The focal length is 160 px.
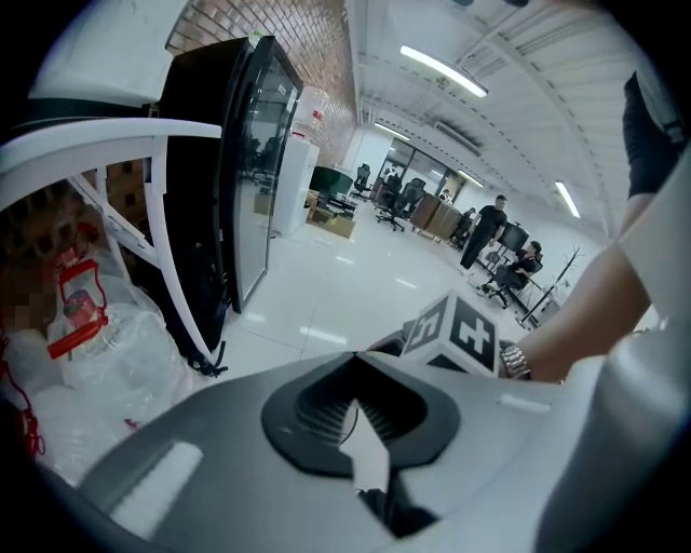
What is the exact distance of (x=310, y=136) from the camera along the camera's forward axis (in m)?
1.08

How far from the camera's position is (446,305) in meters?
0.12

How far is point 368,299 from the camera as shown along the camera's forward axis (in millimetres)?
1182

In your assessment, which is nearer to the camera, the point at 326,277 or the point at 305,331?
the point at 305,331

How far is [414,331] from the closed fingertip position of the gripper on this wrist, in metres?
0.07

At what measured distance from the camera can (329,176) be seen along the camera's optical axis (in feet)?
7.44

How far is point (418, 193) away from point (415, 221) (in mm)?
981

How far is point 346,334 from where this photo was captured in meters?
0.86

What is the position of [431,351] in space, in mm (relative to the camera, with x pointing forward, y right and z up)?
(100, 56, -54)

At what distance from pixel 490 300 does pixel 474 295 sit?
54.3 centimetres

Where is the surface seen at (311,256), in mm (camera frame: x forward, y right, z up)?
(1355, -328, 143)

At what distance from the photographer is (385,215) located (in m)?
3.55

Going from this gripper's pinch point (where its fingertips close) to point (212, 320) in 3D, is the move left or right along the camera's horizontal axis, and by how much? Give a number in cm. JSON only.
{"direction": "left", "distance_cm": 53.9}

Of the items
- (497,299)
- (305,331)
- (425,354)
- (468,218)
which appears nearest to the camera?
(425,354)

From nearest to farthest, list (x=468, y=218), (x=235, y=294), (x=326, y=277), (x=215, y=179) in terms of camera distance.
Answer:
(x=215, y=179) → (x=235, y=294) → (x=326, y=277) → (x=468, y=218)

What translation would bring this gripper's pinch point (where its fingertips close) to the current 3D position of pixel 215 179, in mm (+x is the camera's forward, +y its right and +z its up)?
(269, -426, 344)

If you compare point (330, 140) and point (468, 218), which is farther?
point (468, 218)

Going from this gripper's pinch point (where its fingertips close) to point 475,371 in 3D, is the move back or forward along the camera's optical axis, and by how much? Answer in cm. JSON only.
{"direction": "back", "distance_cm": 2.4}

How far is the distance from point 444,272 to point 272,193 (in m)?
2.50

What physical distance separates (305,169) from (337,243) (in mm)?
814

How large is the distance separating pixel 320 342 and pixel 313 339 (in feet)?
0.12

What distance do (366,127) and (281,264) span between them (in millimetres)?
5116

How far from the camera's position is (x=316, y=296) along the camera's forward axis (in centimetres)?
101.4

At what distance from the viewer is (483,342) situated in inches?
3.79

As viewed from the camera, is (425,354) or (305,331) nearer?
(425,354)

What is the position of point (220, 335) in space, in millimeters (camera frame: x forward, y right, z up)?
(556, -544, -262)

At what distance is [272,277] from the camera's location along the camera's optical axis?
997mm
